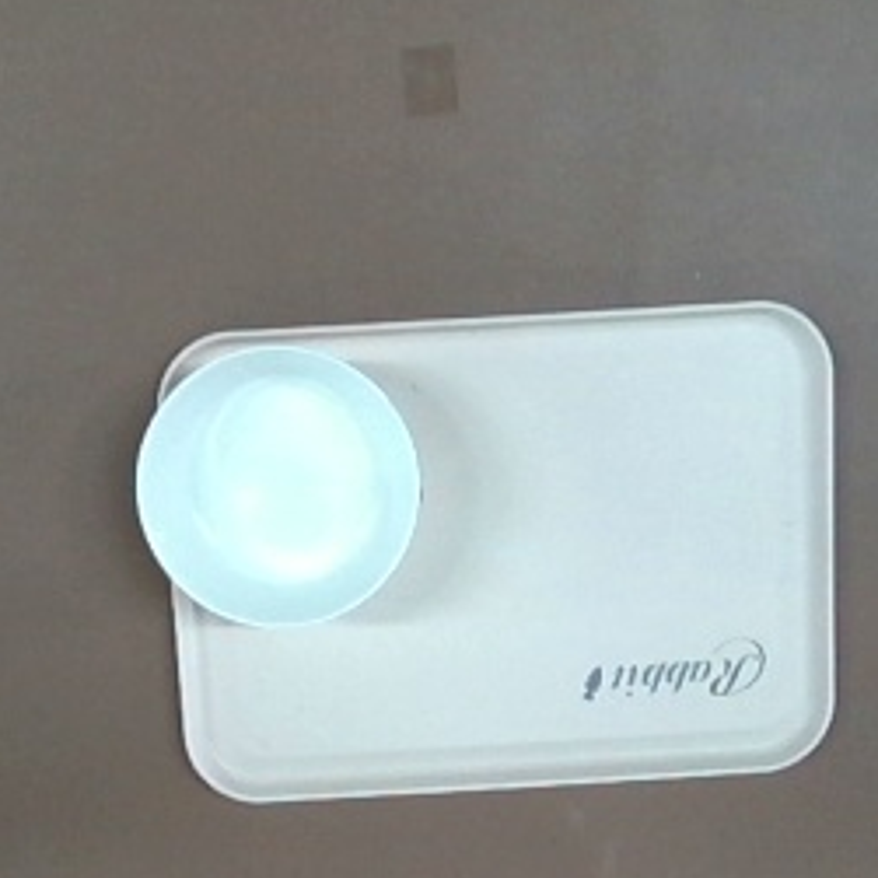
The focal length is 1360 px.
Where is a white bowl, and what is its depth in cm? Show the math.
Position in the image: (281, 456)
Edges: (138, 486), (418, 486)
Span in pixels = 418 - 138 = 280 px
Actual span ≈ 12.0 cm
Distance = focal length · actual span / span in pixels = 1360 · 12.0 / 280 = 58.3 cm
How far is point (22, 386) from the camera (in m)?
0.618
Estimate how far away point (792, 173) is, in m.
0.607
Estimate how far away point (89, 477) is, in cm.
62.5
